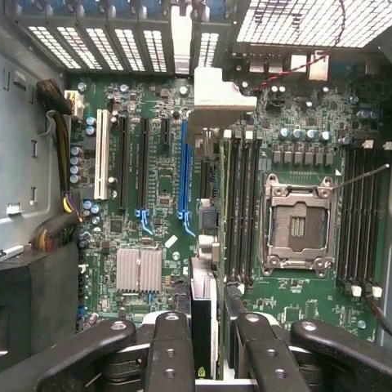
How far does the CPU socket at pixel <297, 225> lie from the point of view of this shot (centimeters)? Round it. 32
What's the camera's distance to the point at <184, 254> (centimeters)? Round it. 32
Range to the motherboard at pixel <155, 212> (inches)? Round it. 13
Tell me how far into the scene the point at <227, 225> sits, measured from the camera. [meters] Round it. 0.32
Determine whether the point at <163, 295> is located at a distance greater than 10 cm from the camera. Yep
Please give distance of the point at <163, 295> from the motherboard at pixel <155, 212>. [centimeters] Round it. 8
